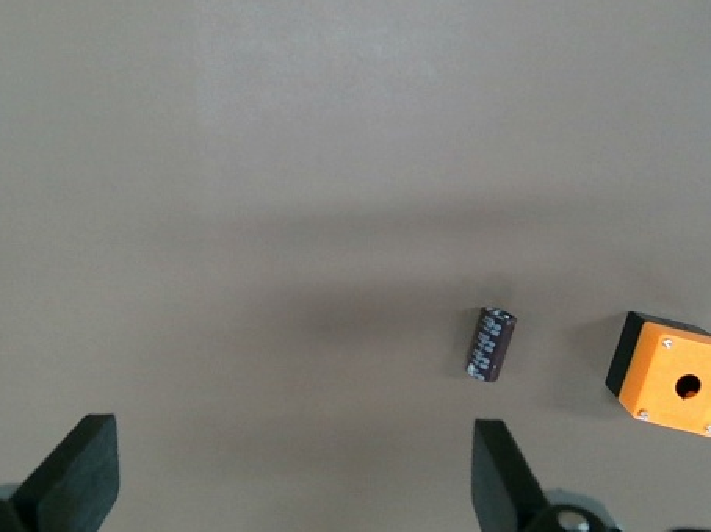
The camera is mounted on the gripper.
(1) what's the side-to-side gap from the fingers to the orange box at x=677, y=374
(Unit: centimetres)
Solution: 29 centimetres to the right
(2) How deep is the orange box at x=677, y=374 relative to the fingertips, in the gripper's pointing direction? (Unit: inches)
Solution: approximately 12 inches
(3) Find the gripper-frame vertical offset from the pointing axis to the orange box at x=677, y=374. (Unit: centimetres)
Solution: 11 centimetres down
